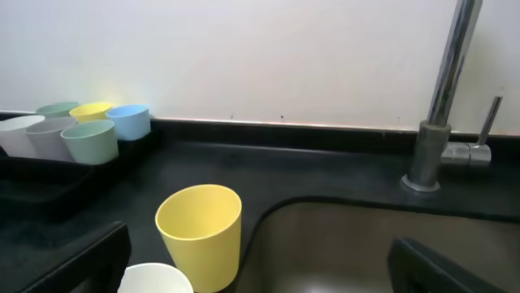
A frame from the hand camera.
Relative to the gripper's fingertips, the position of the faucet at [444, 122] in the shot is higher.
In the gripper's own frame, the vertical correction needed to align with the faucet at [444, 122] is 0.062 m down.
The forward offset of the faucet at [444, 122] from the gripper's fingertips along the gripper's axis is 0.269 m.
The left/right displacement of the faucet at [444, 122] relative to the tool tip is 0.247 m right.
